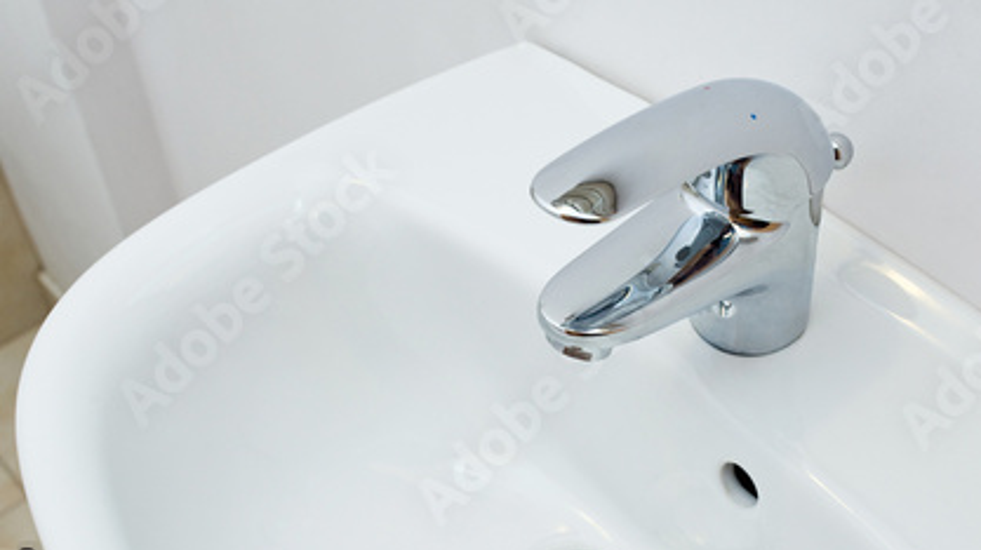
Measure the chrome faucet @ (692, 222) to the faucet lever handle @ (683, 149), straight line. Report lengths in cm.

Approximately 7.2 cm.

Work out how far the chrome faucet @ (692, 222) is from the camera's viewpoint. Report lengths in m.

Depth: 0.753 m.

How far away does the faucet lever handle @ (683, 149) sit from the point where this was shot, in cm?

I'd say 68.4 cm.

